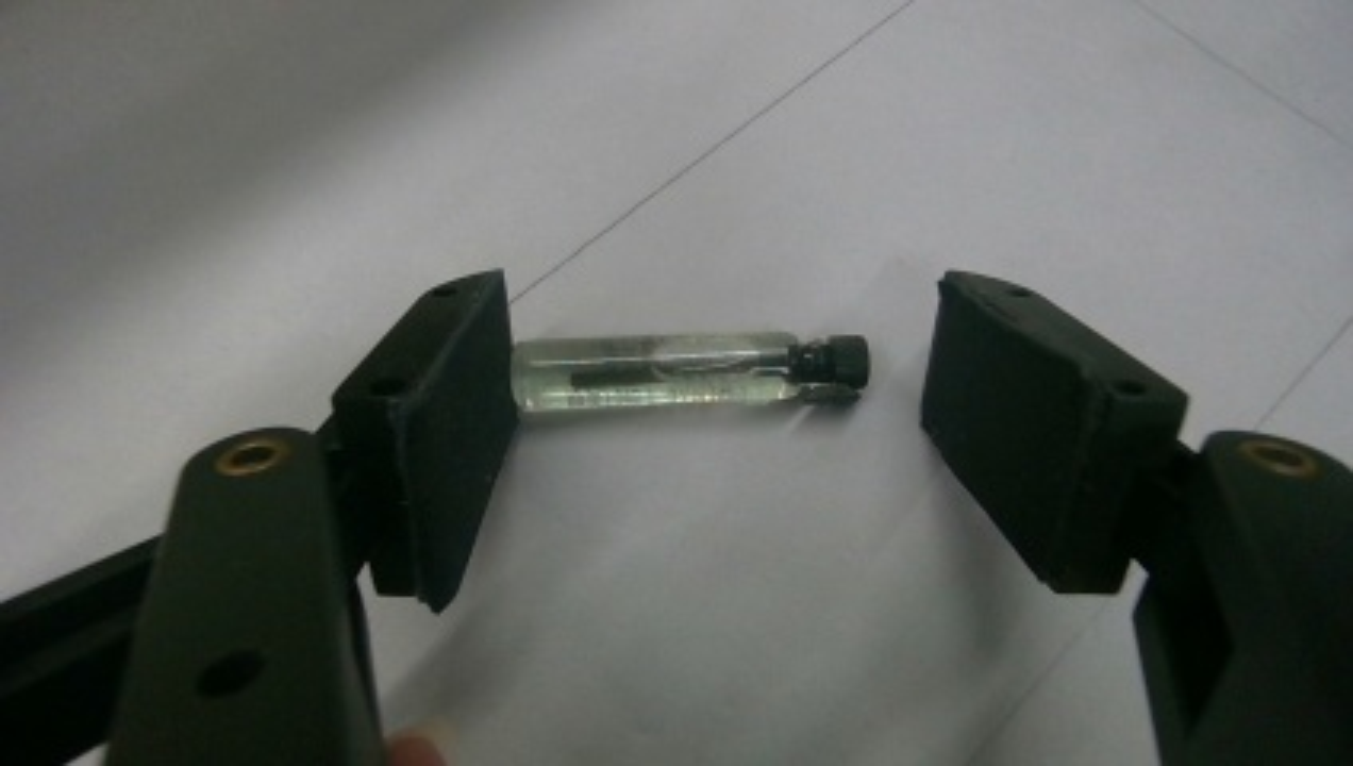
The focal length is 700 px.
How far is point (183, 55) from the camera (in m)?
0.129
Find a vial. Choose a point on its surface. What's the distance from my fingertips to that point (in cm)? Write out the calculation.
Where the fingertips would meet: pixel (707, 353), depth ≈ 10.8 cm
Vial: pixel (748, 368), depth ≈ 10.3 cm
Ahead = object depth − fingertip depth = 10.3 − 10.8 = -0.5 cm
Right of the fingertips ≈ 0.6 cm
Down from the fingertips ≈ 0.2 cm
Total distance = √(ahead² + right² + down²) = √((-0.5)² + 0.6² + 0.2²) = 0.8 cm
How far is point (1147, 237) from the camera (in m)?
0.117
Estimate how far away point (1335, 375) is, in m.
0.110
